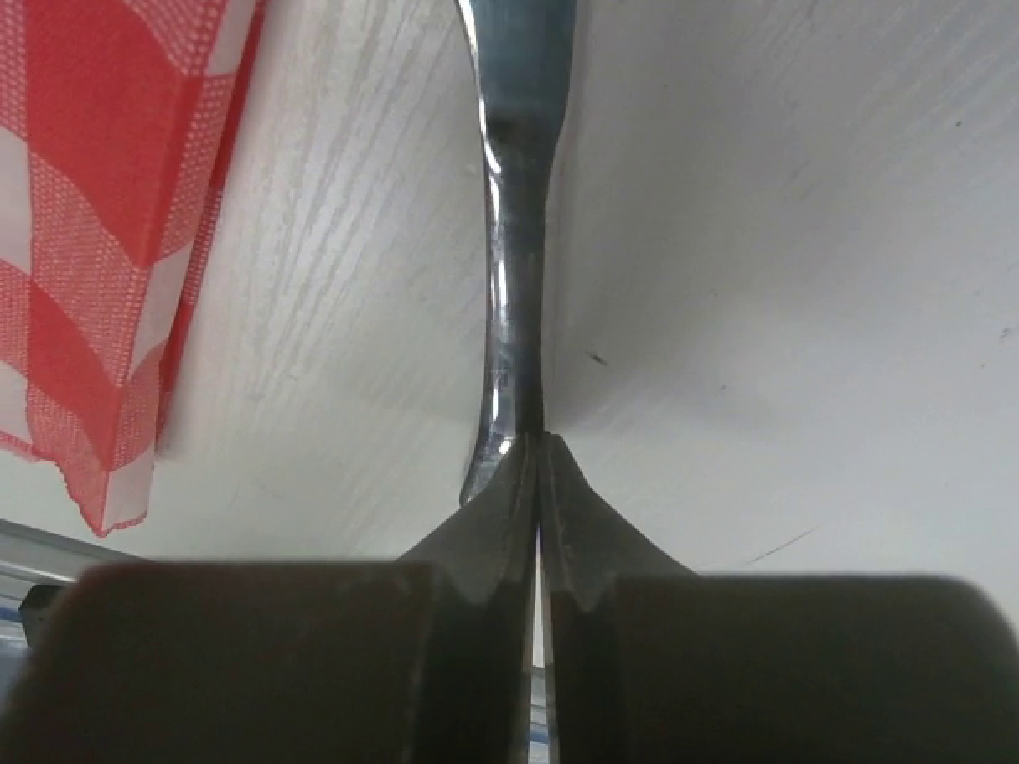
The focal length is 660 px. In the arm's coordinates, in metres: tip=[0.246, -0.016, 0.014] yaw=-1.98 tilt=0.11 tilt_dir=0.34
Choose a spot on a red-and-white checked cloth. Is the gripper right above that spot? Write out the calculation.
Red-and-white checked cloth: at (124, 64)
Spot straight below the gripper: (535, 434)
Gap right in the picture ≈ -0.053 m
Gap up in the picture ≈ 0.088 m
Picture right, in the arm's axes = (cos(yaw), sin(yaw)) = (cos(-1.98), sin(-1.98)) = (-0.398, -0.917)
Picture up, in the arm's axes = (-sin(yaw), cos(yaw)) = (0.917, -0.398)
Move = gap right · picture right + gap up · picture up = -0.053 · (-0.398, -0.917) + 0.088 · (0.917, -0.398) = (0.102, 0.014) m
New position = tip + move = (0.246, -0.016) + (0.102, 0.014) = (0.348, -0.002) m
Length of the move = √(0.102² + 0.014²) = 0.103 m
Lined up (within 0.02 m)? 0.103 ≥ 0.02, so no
